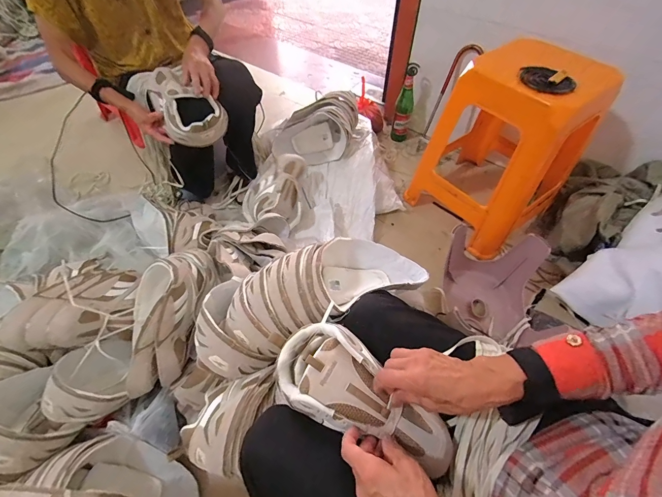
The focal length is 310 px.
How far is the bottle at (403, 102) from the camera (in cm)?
127.5
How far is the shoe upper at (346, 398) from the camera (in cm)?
41.9
